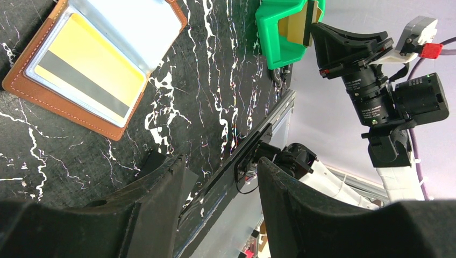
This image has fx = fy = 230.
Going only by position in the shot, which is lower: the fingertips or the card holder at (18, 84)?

the fingertips

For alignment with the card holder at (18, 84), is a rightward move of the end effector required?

no

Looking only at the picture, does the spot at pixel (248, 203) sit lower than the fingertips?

yes

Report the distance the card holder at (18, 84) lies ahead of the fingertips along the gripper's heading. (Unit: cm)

4.2 centimetres

